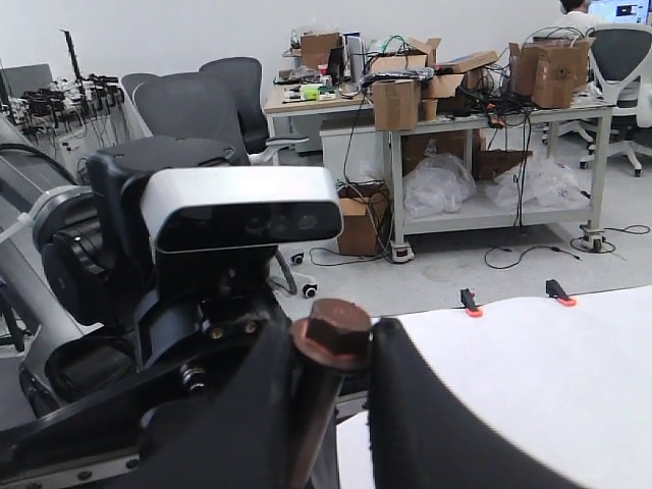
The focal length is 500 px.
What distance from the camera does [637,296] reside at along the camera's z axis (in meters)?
0.668

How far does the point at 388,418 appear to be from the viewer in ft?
0.259

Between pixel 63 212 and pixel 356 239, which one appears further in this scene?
pixel 356 239

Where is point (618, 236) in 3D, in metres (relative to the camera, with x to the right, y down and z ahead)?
(1.395, 0.079, 2.424)

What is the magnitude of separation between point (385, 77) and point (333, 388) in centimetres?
215.7

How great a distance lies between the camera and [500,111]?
219.1 centimetres

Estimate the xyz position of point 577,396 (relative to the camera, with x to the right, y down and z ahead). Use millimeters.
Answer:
(252, 181, 513)

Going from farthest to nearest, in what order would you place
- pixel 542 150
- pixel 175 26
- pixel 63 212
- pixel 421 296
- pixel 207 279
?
pixel 175 26, pixel 542 150, pixel 421 296, pixel 63 212, pixel 207 279

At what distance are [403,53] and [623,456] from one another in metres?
2.612

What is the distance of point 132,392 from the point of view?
0.167 metres

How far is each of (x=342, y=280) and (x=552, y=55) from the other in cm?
133.3

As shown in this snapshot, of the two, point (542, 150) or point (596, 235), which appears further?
point (542, 150)

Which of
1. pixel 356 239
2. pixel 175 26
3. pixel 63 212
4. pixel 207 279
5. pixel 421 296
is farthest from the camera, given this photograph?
pixel 175 26

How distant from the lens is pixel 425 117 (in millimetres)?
2215

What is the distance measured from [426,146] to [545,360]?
214.0 cm

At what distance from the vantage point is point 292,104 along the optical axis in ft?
9.034

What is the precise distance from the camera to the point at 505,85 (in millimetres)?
2366

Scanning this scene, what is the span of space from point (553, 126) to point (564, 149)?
3.142 feet

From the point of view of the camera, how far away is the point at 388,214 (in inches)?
97.26

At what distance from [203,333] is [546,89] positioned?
2.300 m

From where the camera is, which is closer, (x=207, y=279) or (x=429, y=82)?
(x=207, y=279)

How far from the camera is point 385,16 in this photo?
3841 mm

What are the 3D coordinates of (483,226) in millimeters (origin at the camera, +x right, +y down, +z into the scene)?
(726, 29, 2375)
